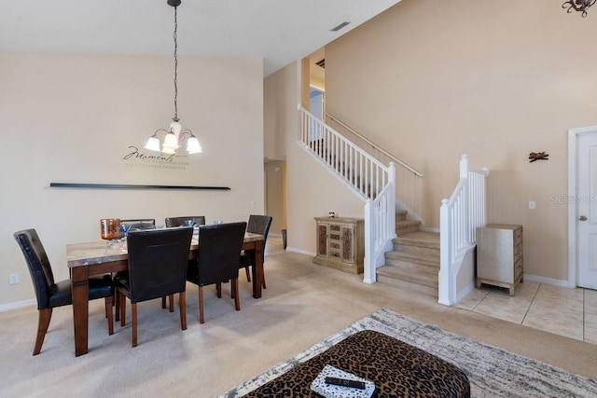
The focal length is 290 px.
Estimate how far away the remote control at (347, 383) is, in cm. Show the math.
Edges: (324, 380), (365, 385)
Physical size parallel to the image plane ≈ 18.0 cm
Size in the image = √((365 - 324)² + (385 - 380)²) = 41 px
Distance = focal length × physical size / size in the image = 290 × 18.0 / 41 = 127.3 cm
